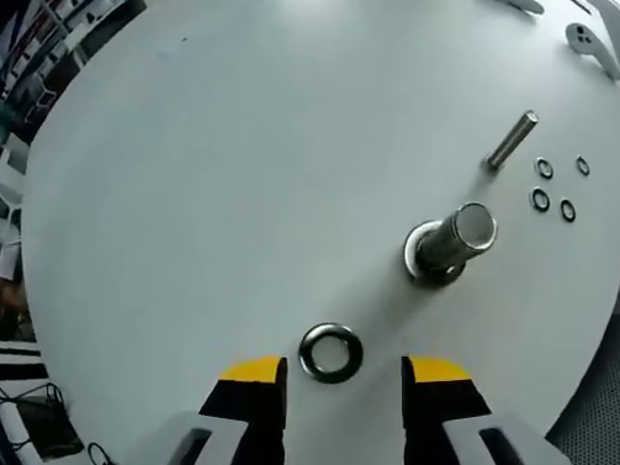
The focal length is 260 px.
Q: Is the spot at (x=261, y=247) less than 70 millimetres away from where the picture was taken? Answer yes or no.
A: no
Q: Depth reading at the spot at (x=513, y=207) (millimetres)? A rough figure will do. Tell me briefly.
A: About 139 millimetres from the camera.
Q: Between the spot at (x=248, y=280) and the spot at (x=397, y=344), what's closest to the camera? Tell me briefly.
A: Pretty sure it's the spot at (x=397, y=344).
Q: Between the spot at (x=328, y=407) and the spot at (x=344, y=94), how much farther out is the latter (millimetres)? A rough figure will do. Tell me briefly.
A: That's about 57 millimetres.
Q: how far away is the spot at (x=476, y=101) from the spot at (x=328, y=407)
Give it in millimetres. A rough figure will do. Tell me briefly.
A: They're about 253 millimetres apart.
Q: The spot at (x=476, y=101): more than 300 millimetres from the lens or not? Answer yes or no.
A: no
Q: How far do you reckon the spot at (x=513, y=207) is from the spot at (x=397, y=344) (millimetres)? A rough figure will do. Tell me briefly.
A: About 122 millimetres apart.
